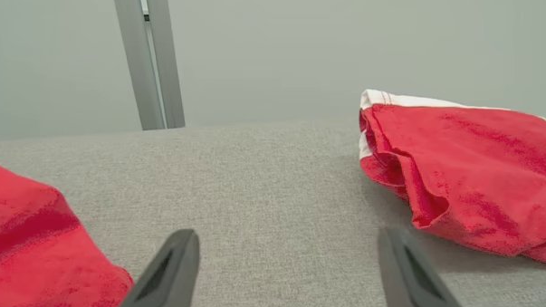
Between the surface at <30, 23> and the surface at <451, 108>, the distance is 0.614 m.
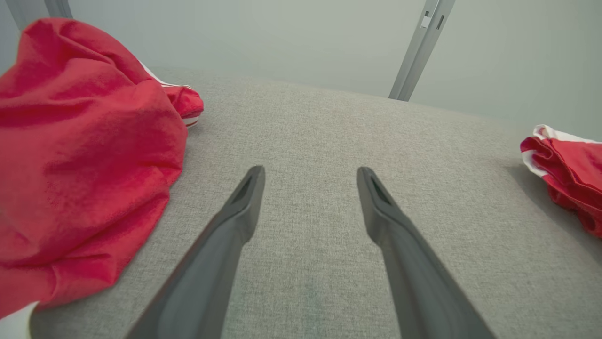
Between the surface at <458, 44> and the surface at <153, 195>, the distance is 0.807 m.
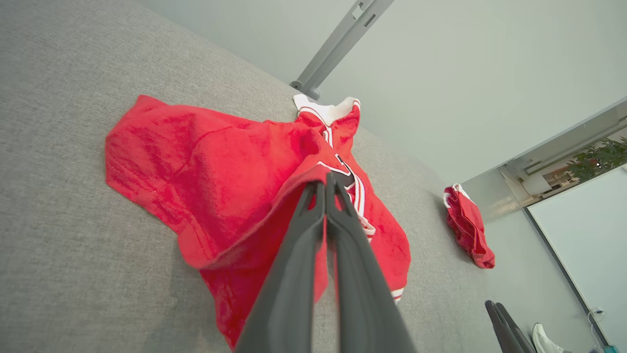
Between the garment at <196, 171> and the surface at <517, 341>, the distance is 0.364 m.
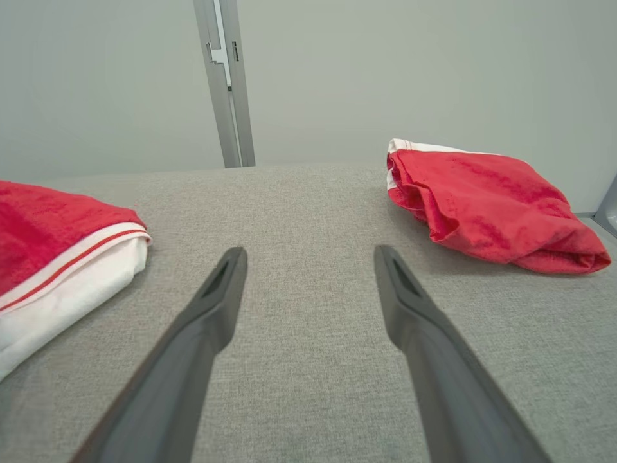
Between the surface at <511, 370> and the grey metal post at <224, 84>, the distance is 0.670 m.
